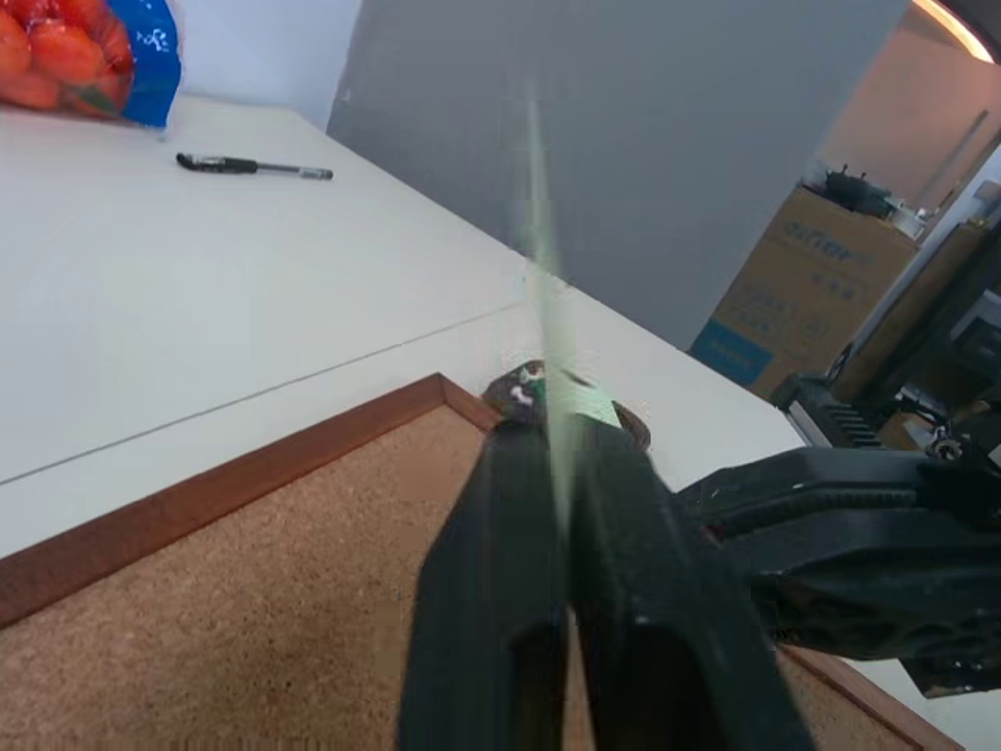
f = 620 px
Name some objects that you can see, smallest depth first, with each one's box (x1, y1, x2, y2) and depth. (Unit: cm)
1. cork board: [0, 383, 918, 749], 17.0 cm
2. bag of red tomatoes: [0, 0, 181, 128], 41.1 cm
3. black pen: [177, 153, 333, 180], 45.9 cm

